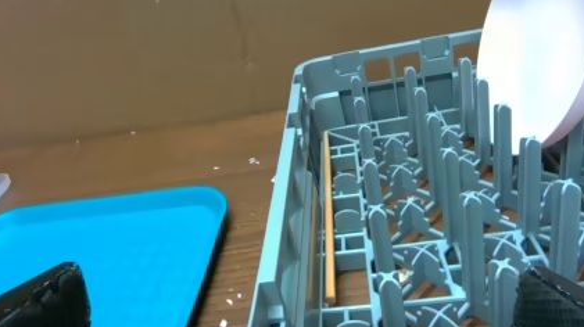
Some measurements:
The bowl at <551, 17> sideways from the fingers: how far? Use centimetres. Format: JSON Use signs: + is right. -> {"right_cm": 20.5}
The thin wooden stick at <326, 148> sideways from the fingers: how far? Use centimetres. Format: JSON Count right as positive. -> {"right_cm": 2.6}
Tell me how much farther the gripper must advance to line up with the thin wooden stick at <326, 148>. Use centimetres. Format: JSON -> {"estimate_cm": 35.5}
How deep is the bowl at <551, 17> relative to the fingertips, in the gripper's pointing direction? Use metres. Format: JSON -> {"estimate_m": 0.301}
